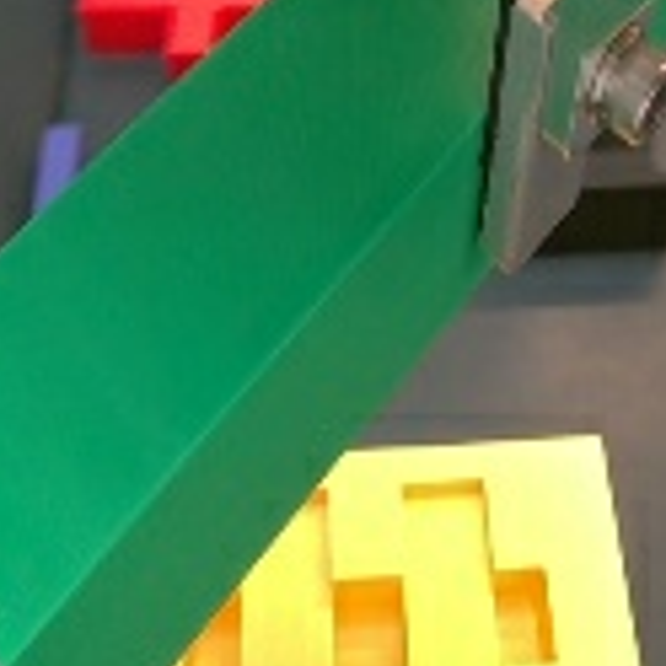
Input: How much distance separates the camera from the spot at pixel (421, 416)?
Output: 46.7 cm.
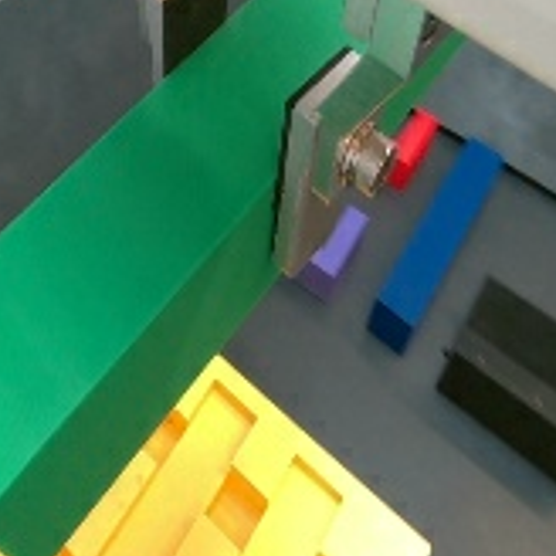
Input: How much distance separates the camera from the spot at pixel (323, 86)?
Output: 12.2 cm.
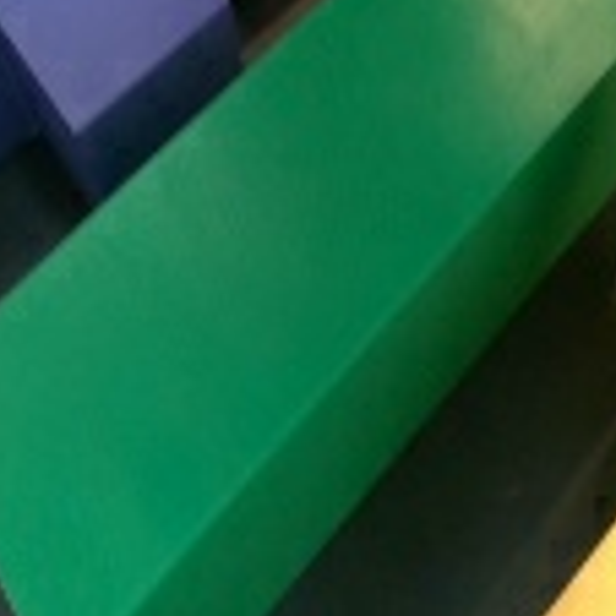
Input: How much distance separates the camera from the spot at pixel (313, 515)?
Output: 12.6 cm.
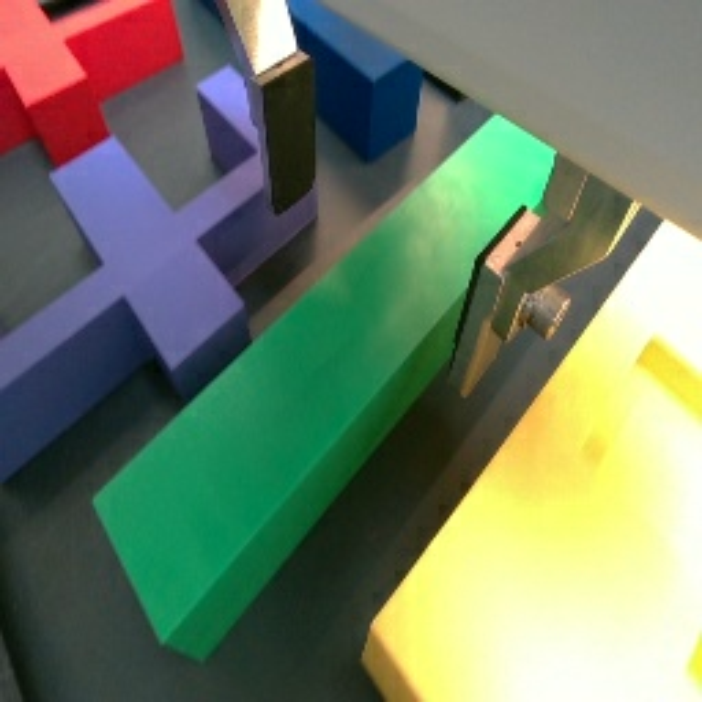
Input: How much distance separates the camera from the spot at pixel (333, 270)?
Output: 15.1 cm.
